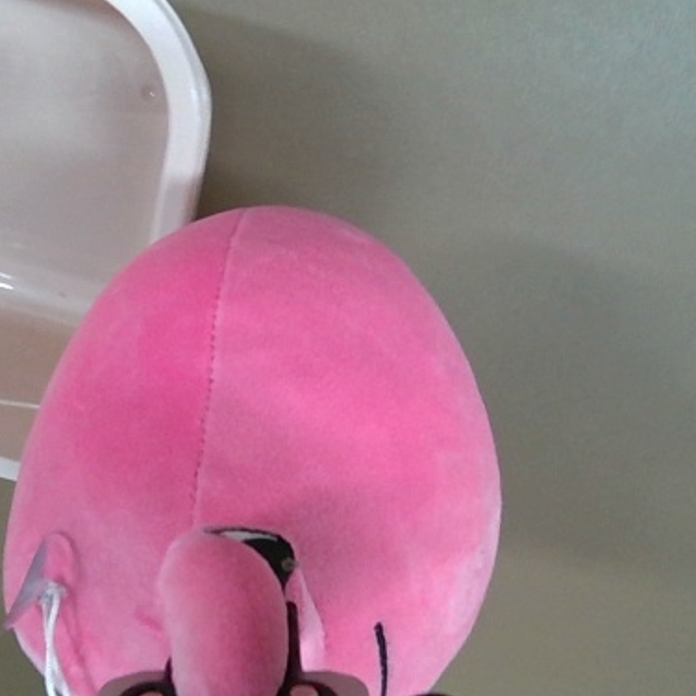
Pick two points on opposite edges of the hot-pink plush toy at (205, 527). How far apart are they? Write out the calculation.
Real span ≈ 14.4 cm
Endpoints: (28, 654), (459, 346)
Span in the image = √((459 - 28)² + (654 - 346)²) = 530 px
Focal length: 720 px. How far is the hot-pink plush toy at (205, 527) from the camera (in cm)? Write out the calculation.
Distance from the camera = focal length · real span / span in the image = 720 · 14.4 / 530 = 19.6 cm
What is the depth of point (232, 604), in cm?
12.1
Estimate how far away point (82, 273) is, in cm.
43.9
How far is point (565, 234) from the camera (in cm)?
40.7
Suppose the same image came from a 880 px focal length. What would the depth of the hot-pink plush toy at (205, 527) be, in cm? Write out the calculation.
Distance from the camera = focal length · real span / span in the image = 880 · 14.4 / 530 = 23.9 cm
